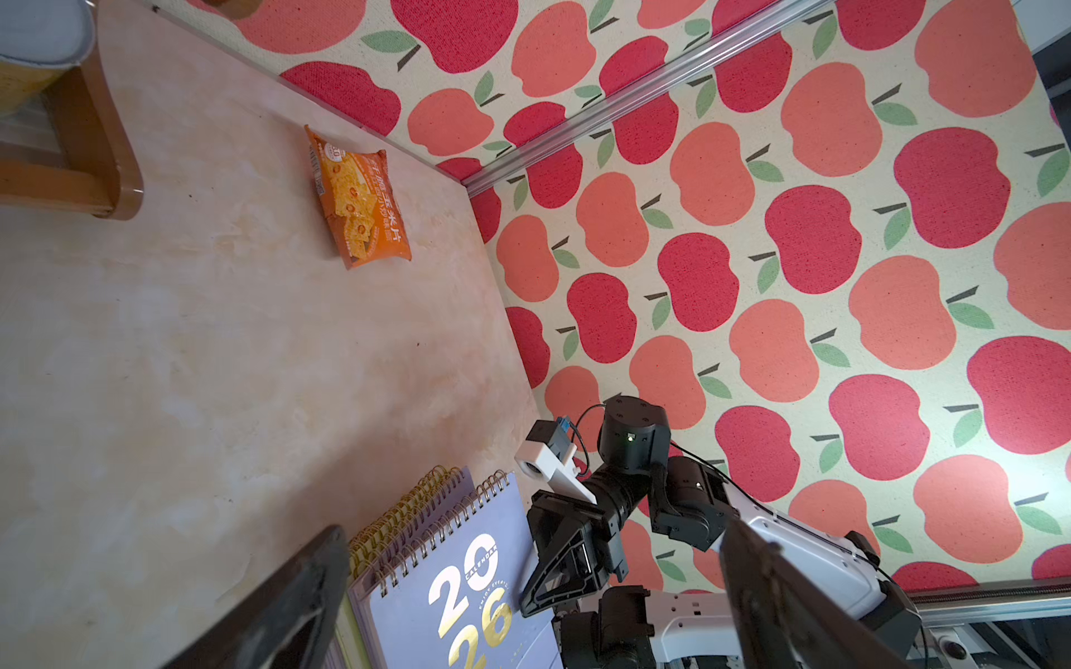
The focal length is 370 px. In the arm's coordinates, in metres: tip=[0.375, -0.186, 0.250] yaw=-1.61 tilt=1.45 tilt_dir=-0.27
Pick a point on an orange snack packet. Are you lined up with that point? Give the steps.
Orange snack packet: pixel (362, 214)
Where the gripper would land if lowered vertically: (64, 642)
Gap right in the image ≈ -0.012 m, after correcting for the viewing angle (in raw pixels, the point is right of the landing spot)
Gap up in the image ≈ 0.336 m
Image right, in the arm's axes = (cos(yaw), sin(yaw)) = (cos(-1.61), sin(-1.61)) = (-0.039, -0.999)
Image up, in the arm's axes = (-sin(yaw), cos(yaw)) = (0.999, -0.039)
Move = gap right × image right + gap up × image up = -0.012 × (-0.039, -0.999) + 0.336 × (0.999, -0.039) = (0.336, -0.001) m
New position = tip + move = (0.375, -0.186) + (0.336, -0.001) = (0.711, -0.187) m
Distance to move = √(0.336² + (-0.001)²) = 0.336 m
Lined up (within 0.02 m)? 0.336 ≥ 0.02, so no
